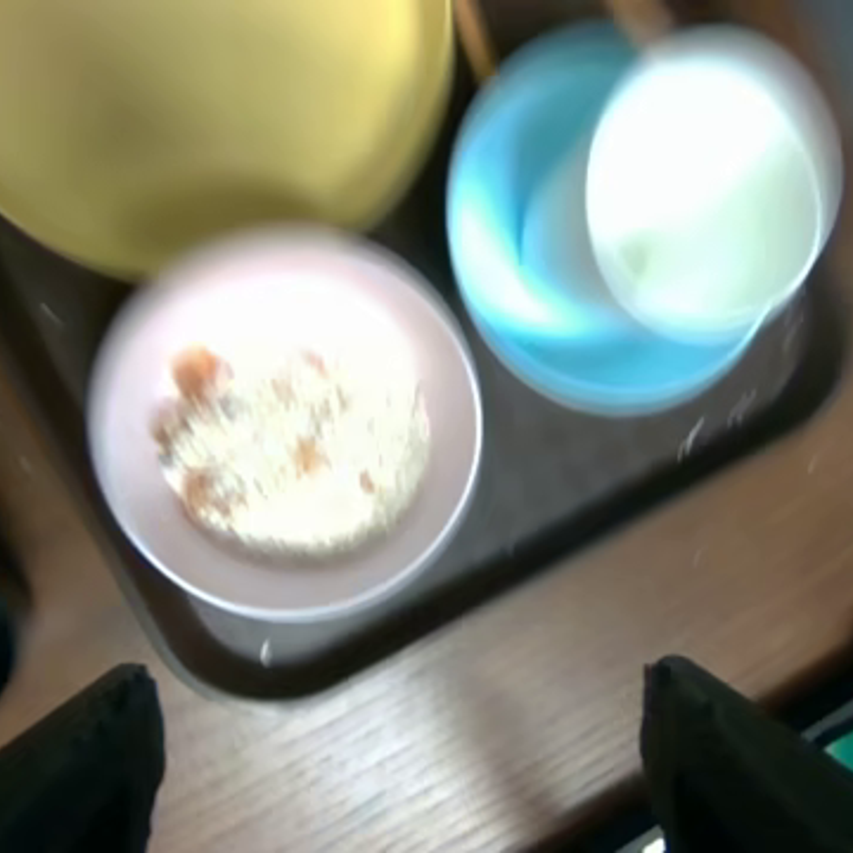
The way the small white bowl seen at 294,287 must go, vertically in the frame, to land at the pale-yellow plate seen at 152,122 is up.
Horizontal side of the small white bowl seen at 294,287 where the fingertips appear: right
To place the pale-yellow plate seen at 152,122 at the small white bowl seen at 294,287, the robot would have to move it horizontally to the right in the image.
